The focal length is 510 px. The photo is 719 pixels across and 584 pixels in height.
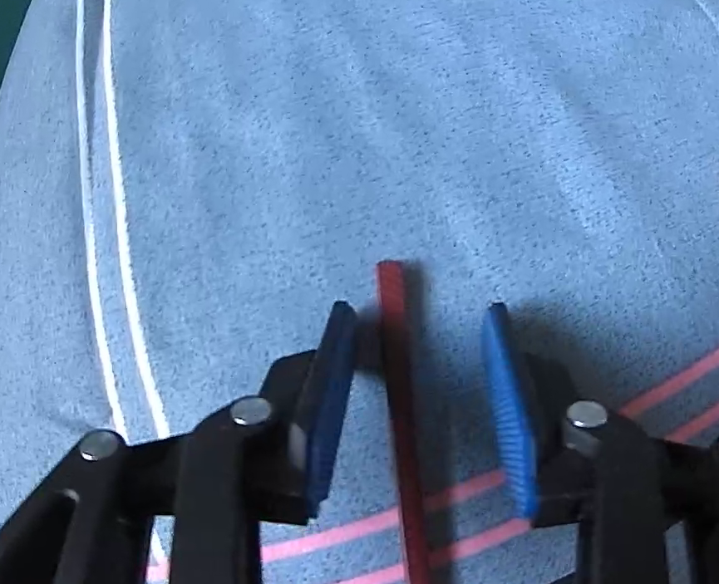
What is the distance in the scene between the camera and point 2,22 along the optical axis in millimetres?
529

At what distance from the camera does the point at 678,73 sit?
15.5cm

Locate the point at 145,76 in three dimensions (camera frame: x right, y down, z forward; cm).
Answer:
(-8.4, -7.7, 16.9)

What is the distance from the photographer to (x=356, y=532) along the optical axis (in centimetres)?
12.0

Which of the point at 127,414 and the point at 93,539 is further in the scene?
the point at 127,414

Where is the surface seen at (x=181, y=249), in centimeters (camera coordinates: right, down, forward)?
(-5.3, -1.1, 14.7)

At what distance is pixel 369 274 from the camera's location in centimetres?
14.1

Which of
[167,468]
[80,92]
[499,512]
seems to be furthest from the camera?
[80,92]

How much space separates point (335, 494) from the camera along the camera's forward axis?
0.124m

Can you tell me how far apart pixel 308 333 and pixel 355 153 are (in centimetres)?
5.8

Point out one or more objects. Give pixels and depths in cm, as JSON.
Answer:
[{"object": "red chopstick", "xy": [407, 458], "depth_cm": 12.5}, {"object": "blue striped cloth", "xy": [416, 125], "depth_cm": 15.6}]

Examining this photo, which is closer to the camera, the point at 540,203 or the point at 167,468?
the point at 167,468

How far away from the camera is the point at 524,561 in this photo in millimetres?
115

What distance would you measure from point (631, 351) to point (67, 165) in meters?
0.194

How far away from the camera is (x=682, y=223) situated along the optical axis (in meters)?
0.138

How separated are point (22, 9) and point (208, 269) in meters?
0.762

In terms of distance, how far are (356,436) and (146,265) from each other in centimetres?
7.9

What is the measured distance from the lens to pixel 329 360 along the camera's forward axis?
0.100m
